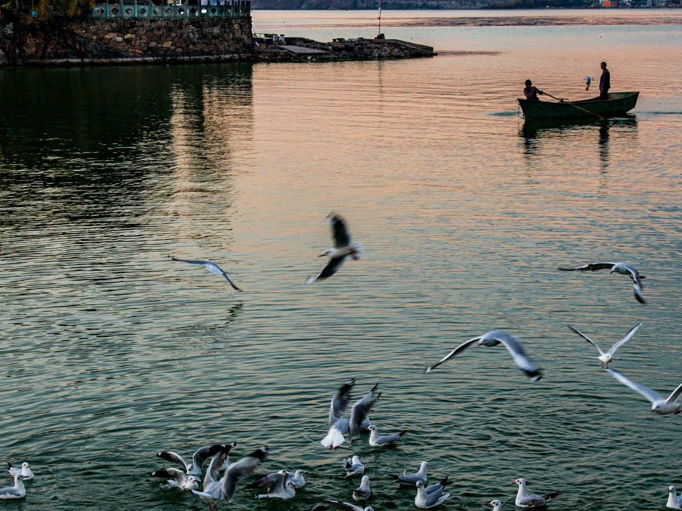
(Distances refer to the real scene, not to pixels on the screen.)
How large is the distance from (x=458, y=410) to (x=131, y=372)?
17.8 feet

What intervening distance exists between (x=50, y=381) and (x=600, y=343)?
30.1ft

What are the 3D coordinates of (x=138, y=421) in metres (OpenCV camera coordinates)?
(-2.89, 2.39, 13.55)

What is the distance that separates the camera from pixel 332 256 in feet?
40.9

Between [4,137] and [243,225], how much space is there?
21.9m

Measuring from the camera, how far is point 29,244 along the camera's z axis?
23.9 m

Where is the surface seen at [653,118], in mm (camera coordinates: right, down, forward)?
(16191, -7084, 47304)

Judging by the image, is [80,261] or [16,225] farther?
[16,225]

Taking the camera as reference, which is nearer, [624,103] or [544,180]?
[544,180]

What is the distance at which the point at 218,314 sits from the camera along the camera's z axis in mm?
18253

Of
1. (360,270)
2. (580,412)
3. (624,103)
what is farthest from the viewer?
(624,103)

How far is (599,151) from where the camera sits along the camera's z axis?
37.8 meters

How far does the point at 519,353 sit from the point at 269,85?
6143 centimetres

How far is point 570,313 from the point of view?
58.0ft

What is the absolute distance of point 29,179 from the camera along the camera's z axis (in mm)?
33295

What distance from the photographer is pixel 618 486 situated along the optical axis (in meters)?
11.3

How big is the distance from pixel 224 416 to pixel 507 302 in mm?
7004

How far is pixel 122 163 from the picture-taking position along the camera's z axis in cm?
3642

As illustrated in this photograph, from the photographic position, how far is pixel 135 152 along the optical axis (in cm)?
3904

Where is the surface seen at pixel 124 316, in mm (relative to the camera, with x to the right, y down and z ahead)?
(-4137, 1178, 18227)

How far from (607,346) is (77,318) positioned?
388 inches

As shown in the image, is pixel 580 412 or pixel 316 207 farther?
pixel 316 207

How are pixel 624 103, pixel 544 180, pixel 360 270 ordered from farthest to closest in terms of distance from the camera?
1. pixel 624 103
2. pixel 544 180
3. pixel 360 270
